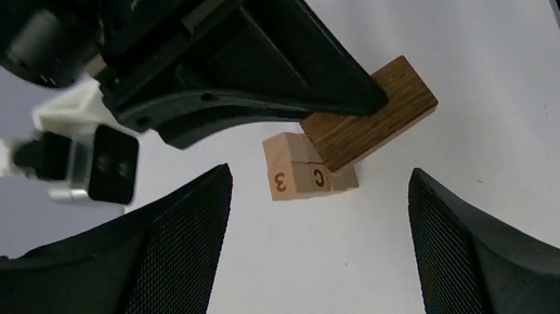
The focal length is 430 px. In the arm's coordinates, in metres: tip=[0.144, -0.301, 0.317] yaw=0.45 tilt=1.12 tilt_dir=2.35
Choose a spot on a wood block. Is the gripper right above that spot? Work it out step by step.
Wood block: pixel (343, 140)
Going straight down, the gripper lands at: (507, 184)
Offset right in the image ≈ -0.018 m
Offset up in the image ≈ 0.018 m
Image right, in the arm's axes = (cos(yaw), sin(yaw)) = (cos(0.45), sin(0.45)) = (0.900, 0.435)
Image up, in the arm's axes = (-sin(yaw), cos(yaw)) = (-0.435, 0.900)
Move = offset right × image right + offset up × image up = -0.018 × (0.900, 0.435) + 0.018 × (-0.435, 0.900) = (-0.024, 0.008) m
Target = tip + move = (0.144, -0.301) + (-0.024, 0.008) = (0.120, -0.293) m
Distance to move = √((-0.024)² + 0.008²) = 0.025 m
Lined up (within 0.02 m)? 0.025 ≥ 0.02, so no
